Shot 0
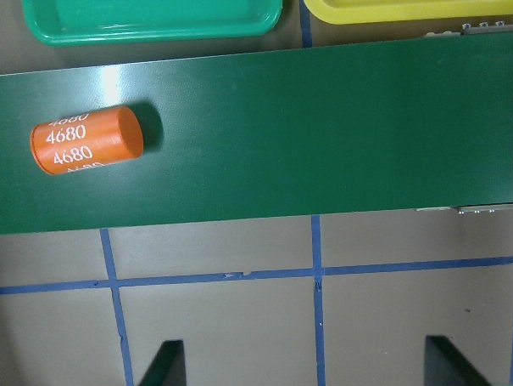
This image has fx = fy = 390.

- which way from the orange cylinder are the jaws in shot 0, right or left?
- right
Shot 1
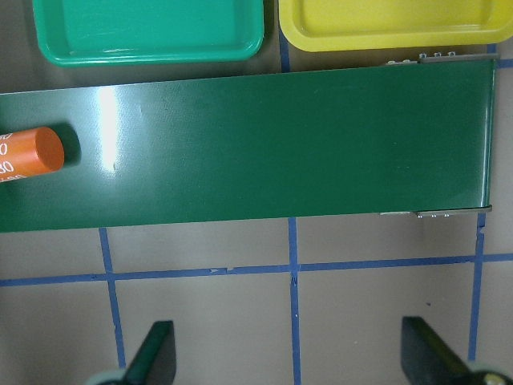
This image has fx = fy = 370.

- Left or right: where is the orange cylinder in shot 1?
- left
